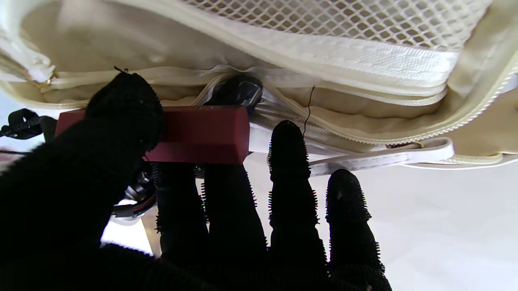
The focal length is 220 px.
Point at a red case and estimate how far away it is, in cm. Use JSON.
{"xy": [194, 133], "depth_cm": 10.0}
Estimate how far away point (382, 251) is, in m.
0.434
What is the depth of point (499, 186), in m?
0.323
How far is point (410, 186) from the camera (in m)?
0.393
